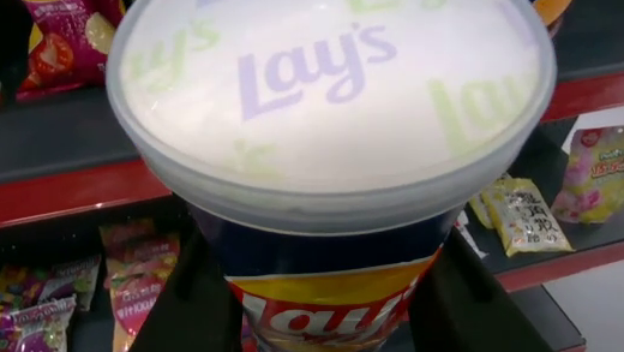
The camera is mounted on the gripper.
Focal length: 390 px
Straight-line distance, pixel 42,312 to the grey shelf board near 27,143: 42.0 centimeters.
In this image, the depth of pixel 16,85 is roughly 48.3 centimeters.
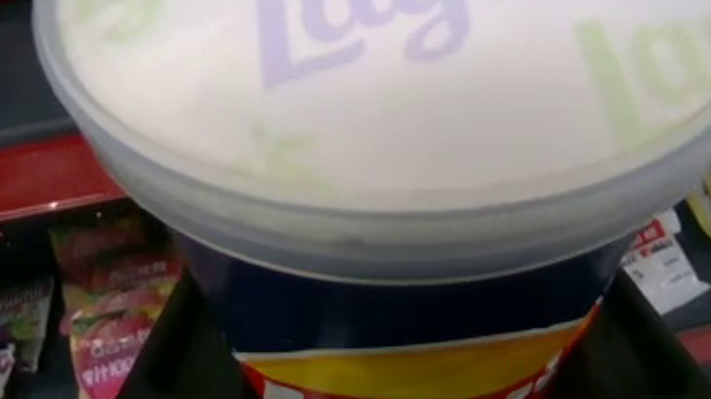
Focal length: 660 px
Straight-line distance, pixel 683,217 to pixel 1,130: 75.0 centimeters.
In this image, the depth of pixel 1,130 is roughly 35.9 centimeters.
